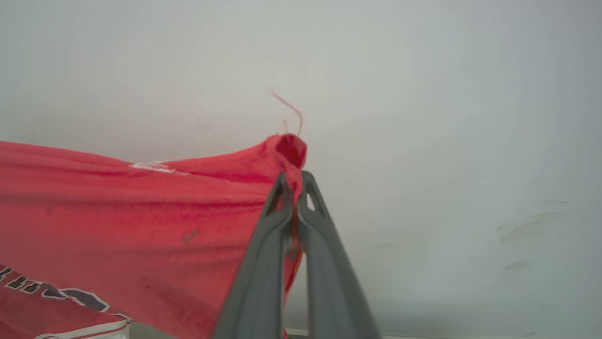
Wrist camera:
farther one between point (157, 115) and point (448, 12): Point (157, 115).
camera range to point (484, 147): 30.8 centimeters.
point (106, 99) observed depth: 29.6 centimeters.
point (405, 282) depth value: 46.6 centimeters.
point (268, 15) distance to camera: 24.3 centimeters.
